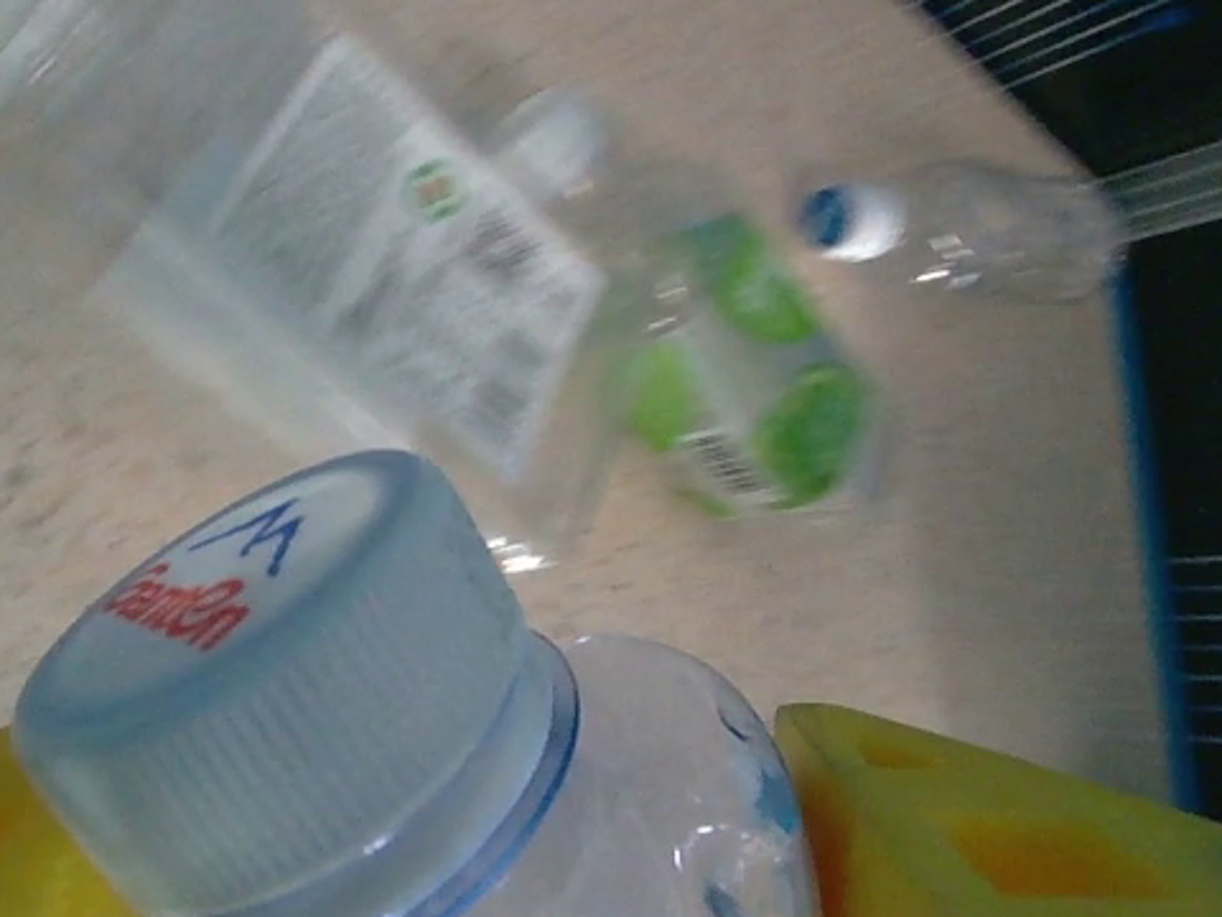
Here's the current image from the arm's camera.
How wide is the white label located at x=365, y=217 where the fingers would close on it? No need to be exact. Don't use digits. Answer: eighty-four millimetres
width of the small bottle located at x=976, y=230? No need to be exact. Don't use digits. Answer: fifty-two millimetres
what depth is the small bottle located at x=976, y=230 at
No need to be exact. Don't use digits. Answer: four hundred millimetres
What is the depth value of the white label located at x=365, y=217? No need to be exact. Don't use digits. Answer: two hundred two millimetres
